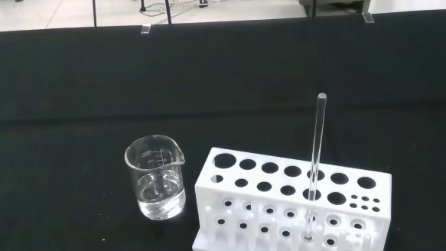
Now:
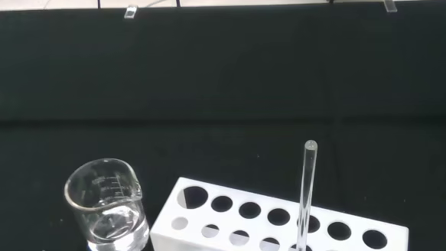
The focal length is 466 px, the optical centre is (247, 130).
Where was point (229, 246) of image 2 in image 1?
[258, 191]
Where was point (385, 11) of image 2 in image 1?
[364, 22]
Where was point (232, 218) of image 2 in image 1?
[257, 173]
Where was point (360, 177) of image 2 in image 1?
[352, 150]
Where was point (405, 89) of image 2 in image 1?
[384, 83]
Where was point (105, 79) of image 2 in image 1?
[131, 83]
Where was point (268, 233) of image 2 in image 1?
[285, 183]
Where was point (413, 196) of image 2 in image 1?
[395, 162]
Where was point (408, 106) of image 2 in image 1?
[387, 96]
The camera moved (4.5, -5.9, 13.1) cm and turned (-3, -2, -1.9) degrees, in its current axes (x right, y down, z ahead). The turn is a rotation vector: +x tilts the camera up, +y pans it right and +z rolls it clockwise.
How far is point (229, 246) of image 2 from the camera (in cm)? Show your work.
Match in image 1: (258, 191)
Lens distortion: small
Without the rotation = (258, 191) rotated by (3, 2, 1.9) degrees = (273, 167)
Shift in y = 167 - 246 = -79 px
Pixels from centre = 167 - 130 = 37 px
Depth = (focal length * move down - pixels from centre * move ahead) / shift = (466 * (-5.9) - 37 * 13.1) / (-79) = (-2749.4 - 484.7) / (-79) = -3234.1 / (-79) = 40.9 cm
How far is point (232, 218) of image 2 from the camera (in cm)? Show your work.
Match in image 1: (257, 173)
Lens distortion: small
Without the rotation = (257, 173) rotated by (3, 2, 1.9) degrees = (272, 149)
Shift in y = 149 - 218 = -69 px
Pixels from centre = 149 - 130 = 19 px
Depth = (focal length * move down - pixels from centre * move ahead) / shift = (466 * (-5.9) - 19 * 13.1) / (-69) = (-2749.4 - 248.9) / (-69) = -2998.3 / (-69) = 43.5 cm
